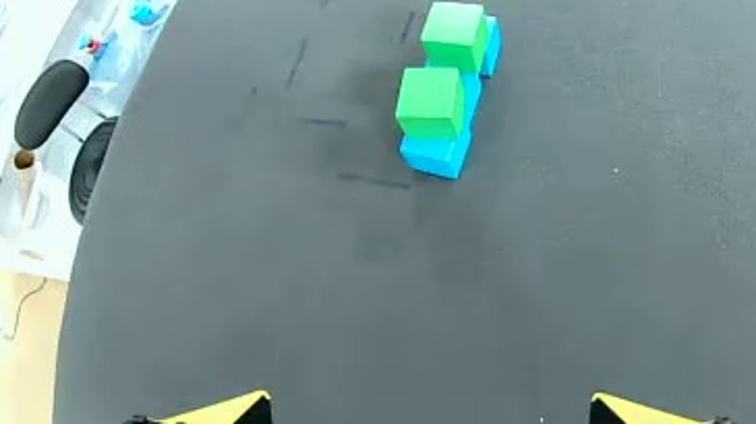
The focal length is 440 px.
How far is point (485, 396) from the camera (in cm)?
23.3
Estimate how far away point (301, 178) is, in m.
0.29
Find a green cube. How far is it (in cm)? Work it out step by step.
Position in the image: (429, 112)
Edge pixels: (398, 103), (462, 103)
Apparent size = 462 - 398 = 64 px
True size ~ 3.3 cm
Depth = focal length * true size / apparent size = 440 * 3.3 / 64 = 22.7 cm
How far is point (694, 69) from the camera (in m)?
0.24
